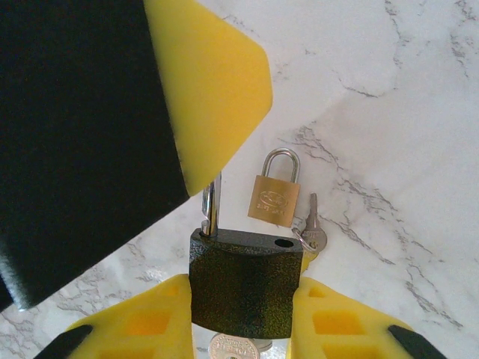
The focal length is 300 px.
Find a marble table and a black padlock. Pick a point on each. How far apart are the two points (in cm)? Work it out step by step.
Marble table: at (389, 134), depth ≈ 15.4 cm
Black padlock: at (247, 288), depth ≈ 7.9 cm
Offset across the image ≈ 9.4 cm
Depth offset = 15.4 - 7.9 = 7.5 cm
Distance = √(offset across the image² + depth offset²) = √(9.4² + 7.5²) = 12.0 cm
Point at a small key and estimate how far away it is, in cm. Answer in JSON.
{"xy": [310, 228], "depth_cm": 16.1}
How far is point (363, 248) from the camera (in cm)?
15.4
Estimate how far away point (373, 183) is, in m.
0.15
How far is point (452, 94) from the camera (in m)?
0.15
